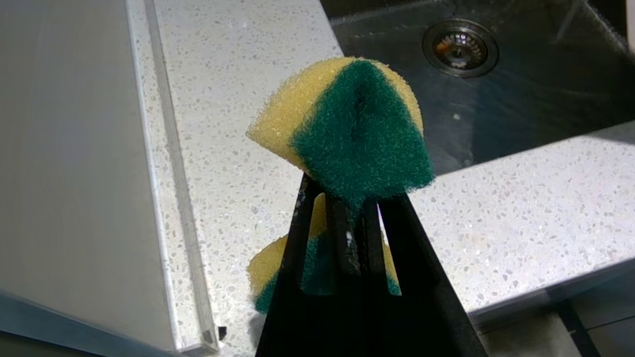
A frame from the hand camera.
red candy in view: false
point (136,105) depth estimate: 35.4cm
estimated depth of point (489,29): 72.2cm
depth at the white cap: can't see any white cap
